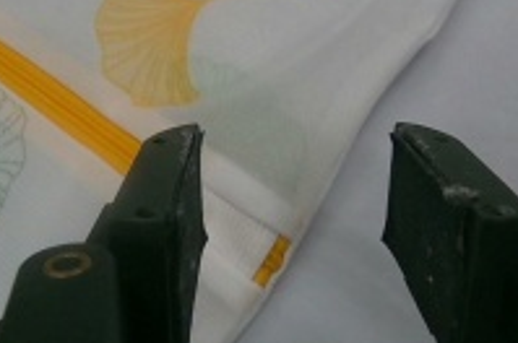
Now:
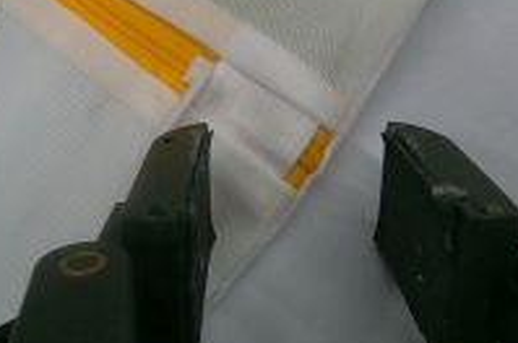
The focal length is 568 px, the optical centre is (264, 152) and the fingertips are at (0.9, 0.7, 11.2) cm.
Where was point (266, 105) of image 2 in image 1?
[235, 219]
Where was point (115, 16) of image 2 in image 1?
[118, 148]
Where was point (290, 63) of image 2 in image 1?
[253, 183]
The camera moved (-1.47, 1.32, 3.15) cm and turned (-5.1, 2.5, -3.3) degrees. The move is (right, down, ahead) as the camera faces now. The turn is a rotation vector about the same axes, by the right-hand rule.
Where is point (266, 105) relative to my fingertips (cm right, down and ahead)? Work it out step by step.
Match in image 1: (235, 219)
Lens distortion: small
With the camera's turn undone = (235, 219) rotated by (5.1, -2.5, 3.3) degrees = (208, 166)
Parallax in y = 166 - 105 = 61 px
Pixels from centre = 166 - 152 = 14 px
Depth = (focal length · move down - pixels from centre · move ahead) / parallax = (568 · 1.32 - 14 · 3.15) / 61 = (749.76 - 44.1) / 61 = 705.66 / 61 = 11.6 cm
Right of the camera = (x - centre x) · depth / focal length = (266 - 264) · 11.6 / 568 = 0.0 cm
Down from the camera = (y - centre y) · depth / focal length = (105 - 152) · 11.6 / 568 = -1.0 cm
Offset = (right, down, depth) - fingertips = (0.0, -1.0, 11.6) - (0.9, 0.7, 11.2) = (-0.9, -1.7, 0.4) cm
Between the fingers? maybe
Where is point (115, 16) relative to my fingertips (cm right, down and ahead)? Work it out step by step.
Match in image 1: (118, 148)
Lens distortion: small
With the camera's turn undone = (118, 148) rotated by (5.1, -2.5, 3.3) degrees = (92, 88)
Parallax in y = 88 - 16 = 72 px
Pixels from centre = 88 - 152 = -64 px
Depth = (focal length · move down - pixels from centre · move ahead) / parallax = (568 · 1.32 - (-64) · 3.15) / 72 = (749.76 - (-201.6)) / 72 = 951.36 / 72 = 13.2 cm
Right of the camera = (x - centre x) · depth / focal length = (115 - 264) · 13.2 / 568 = -3.5 cm
Down from the camera = (y - centre y) · depth / focal length = (16 - 152) · 13.2 / 568 = -3.2 cm
Offset = (right, down, depth) - fingertips = (-3.5, -3.2, 13.2) - (0.9, 0.7, 11.2) = (-4.4, -3.9, 2.0) cm
Between the fingers? no
